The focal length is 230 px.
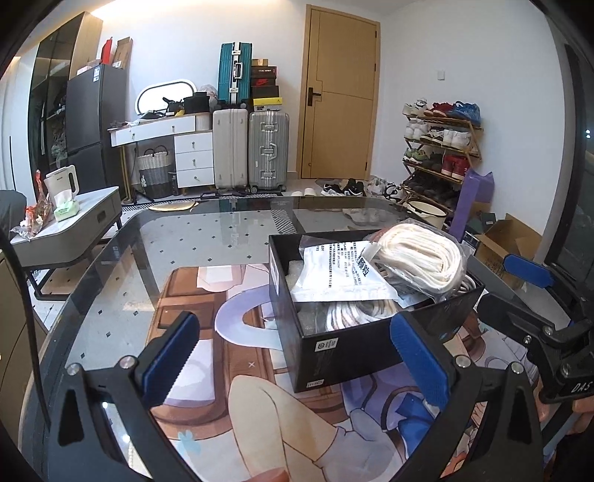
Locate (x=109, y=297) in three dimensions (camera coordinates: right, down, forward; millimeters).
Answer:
(-235, 64, 211)

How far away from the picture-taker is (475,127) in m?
1.04

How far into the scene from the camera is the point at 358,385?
154mm

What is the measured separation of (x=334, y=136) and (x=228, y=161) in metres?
1.26

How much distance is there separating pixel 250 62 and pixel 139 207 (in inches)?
62.81

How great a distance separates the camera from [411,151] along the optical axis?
1625 mm

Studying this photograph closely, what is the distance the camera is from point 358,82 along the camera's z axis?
2.04 meters

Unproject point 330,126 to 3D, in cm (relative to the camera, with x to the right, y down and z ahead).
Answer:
(38.4, -133.8, 227.2)

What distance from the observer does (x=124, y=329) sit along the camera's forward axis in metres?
0.18

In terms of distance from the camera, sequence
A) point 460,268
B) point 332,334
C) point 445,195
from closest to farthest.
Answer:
1. point 332,334
2. point 460,268
3. point 445,195

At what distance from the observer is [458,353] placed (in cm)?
17.1

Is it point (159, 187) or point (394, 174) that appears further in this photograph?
point (394, 174)

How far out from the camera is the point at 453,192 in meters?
1.39

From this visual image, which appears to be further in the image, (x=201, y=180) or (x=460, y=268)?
(x=201, y=180)

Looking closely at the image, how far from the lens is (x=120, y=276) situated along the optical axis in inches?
9.84

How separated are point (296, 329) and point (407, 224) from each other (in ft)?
0.51

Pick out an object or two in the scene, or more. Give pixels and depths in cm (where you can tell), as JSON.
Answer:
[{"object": "shoe rack", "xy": [438, 148]}, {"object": "low side table", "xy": [74, 223]}, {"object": "door", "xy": [338, 96], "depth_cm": 210.1}, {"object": "glass table", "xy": [178, 237]}, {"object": "cartoon mat", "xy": [230, 400], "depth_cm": 13.6}, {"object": "black box", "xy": [345, 349], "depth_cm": 12.6}]

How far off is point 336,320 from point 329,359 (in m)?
0.03
